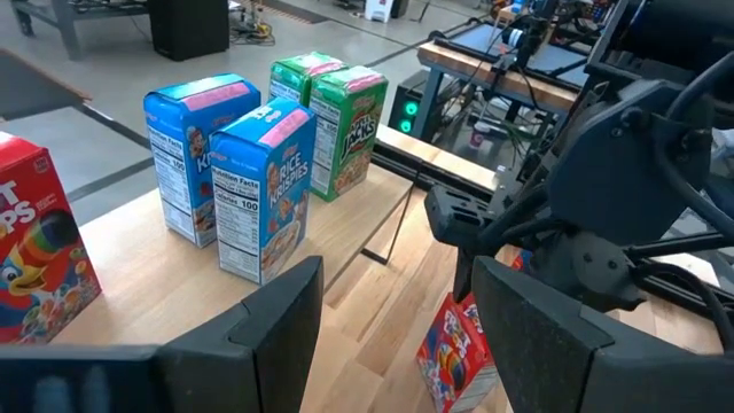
- How far do I shift left or right to line up with the red box near (49, 286)? Use a full sentence.
- The lateral move that lines the hand up with the red box near (49, 286) is 19.9 centimeters to the left.
- Which of the green printed cardboard cereal box near (350, 90) and the blue box near (264, 145) is closer to the fingertips of the robot arm? Use a full sentence.
- Of the green printed cardboard cereal box near (350, 90) and the blue box near (264, 145), the one the claw is nearest to is the blue box.
- How much should the hand move up or down, in its own frame, to line up with the red box near (49, 286)? Use a full sentence.
- Viewed through the wrist-mounted camera, the red box near (49, 286) is displaced vertically from the gripper's boresight by 6.1 centimeters down.
